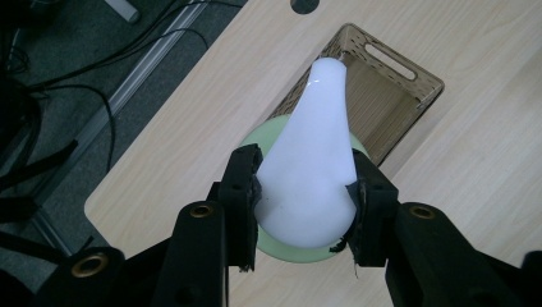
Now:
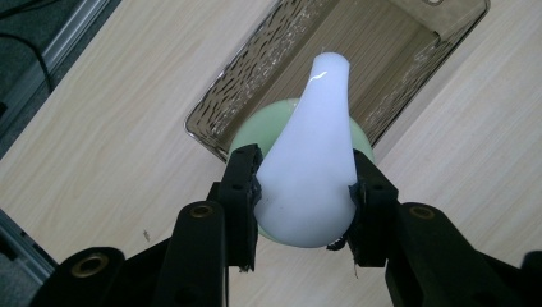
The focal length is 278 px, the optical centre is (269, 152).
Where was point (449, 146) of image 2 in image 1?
[432, 185]
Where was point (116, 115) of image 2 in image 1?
[178, 158]
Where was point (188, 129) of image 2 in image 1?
hidden
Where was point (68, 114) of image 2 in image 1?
[144, 156]
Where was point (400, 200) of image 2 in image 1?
hidden
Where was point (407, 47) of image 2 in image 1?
[395, 109]
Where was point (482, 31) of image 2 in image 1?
[454, 96]
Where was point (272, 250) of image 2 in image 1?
[291, 265]
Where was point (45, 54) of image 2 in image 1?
[110, 100]
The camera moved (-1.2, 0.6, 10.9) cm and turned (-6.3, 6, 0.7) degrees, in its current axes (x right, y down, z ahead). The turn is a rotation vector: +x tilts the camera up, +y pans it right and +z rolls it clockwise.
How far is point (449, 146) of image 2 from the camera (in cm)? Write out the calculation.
Same point in image 1: (432, 185)
Lens distortion: small
Without the rotation = (432, 185) rotated by (6.3, -6, -0.7) degrees = (394, 152)
Shift in x = 394 − 449 = -55 px
Pixels from centre = 394 − 269 = 125 px
Depth = (focal length × move right − pixels from centre × move ahead) ÷ shift = (278 × (-1.2) − 125 × 10.9) ÷ (-55) = (-333.6 − 1362.5) ÷ (-55) = -1696.1 ÷ (-55) = 30.8 cm
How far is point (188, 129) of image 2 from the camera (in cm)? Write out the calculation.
Same point in image 1: hidden, so can't triangulate
Estimated depth ≈ 26.6 cm
